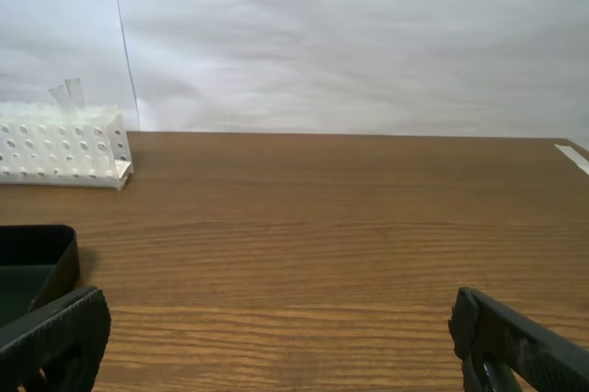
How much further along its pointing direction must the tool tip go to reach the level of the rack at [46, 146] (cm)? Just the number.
33.4
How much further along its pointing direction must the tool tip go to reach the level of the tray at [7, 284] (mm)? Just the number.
168
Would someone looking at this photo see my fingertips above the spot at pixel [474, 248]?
no
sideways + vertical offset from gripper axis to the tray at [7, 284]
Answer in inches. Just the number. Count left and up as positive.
+9.8, -5.8
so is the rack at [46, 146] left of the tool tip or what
yes
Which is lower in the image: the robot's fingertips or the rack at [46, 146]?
the robot's fingertips
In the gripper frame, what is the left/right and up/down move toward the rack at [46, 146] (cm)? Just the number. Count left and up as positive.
+29.0, -7.5
